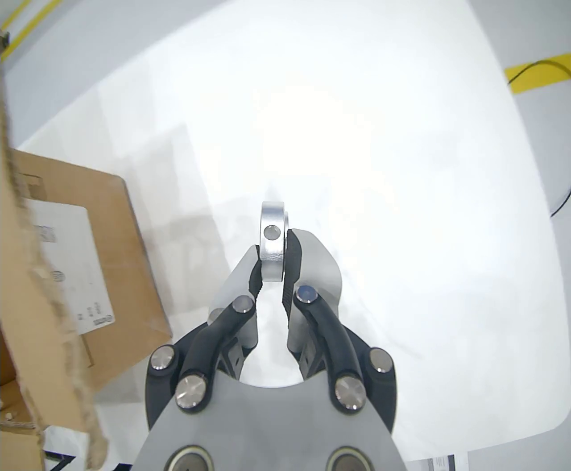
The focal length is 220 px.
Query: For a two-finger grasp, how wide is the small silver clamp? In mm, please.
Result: 13 mm
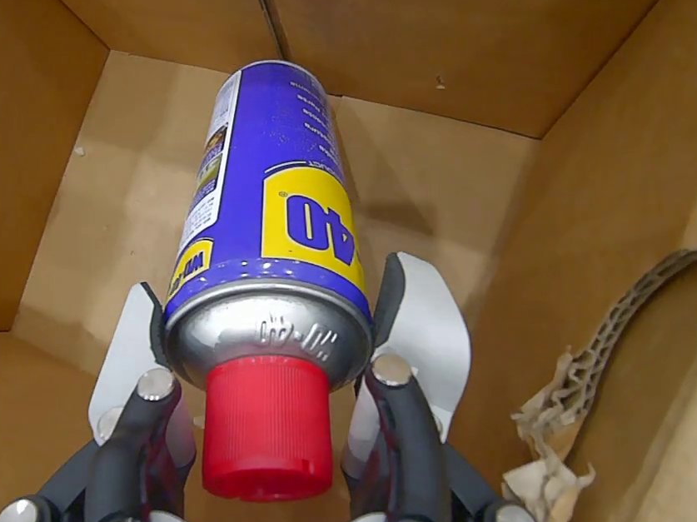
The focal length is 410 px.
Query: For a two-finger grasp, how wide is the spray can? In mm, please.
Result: 54 mm
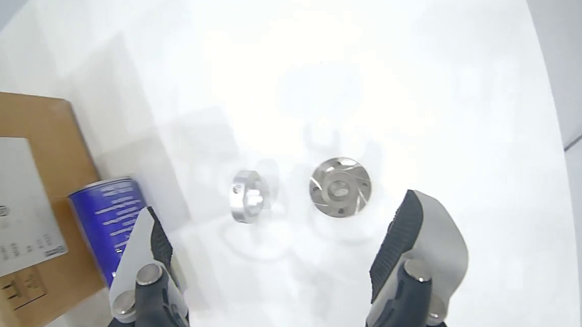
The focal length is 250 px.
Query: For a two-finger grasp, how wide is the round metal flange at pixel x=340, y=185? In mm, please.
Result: 58 mm
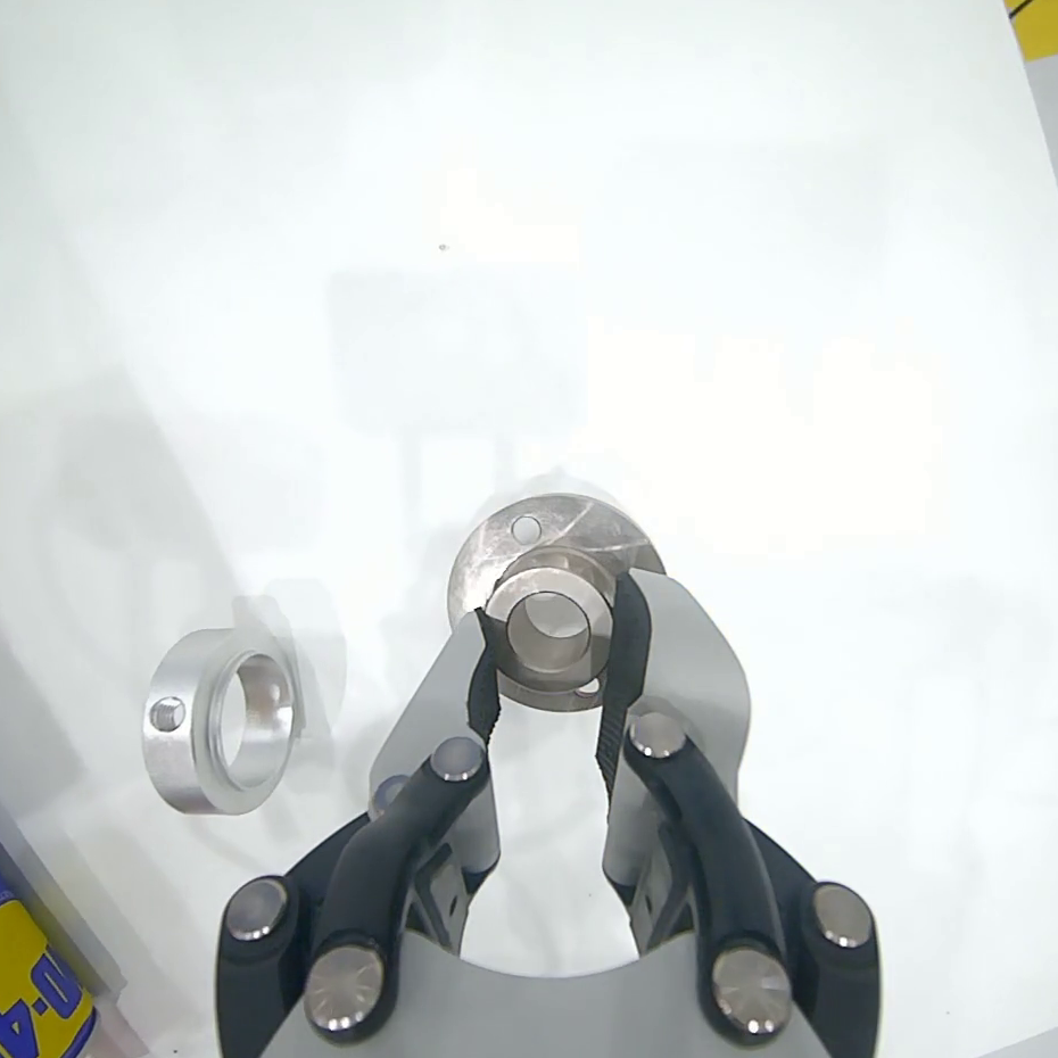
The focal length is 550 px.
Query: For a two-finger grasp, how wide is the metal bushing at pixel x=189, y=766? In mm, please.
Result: 42 mm
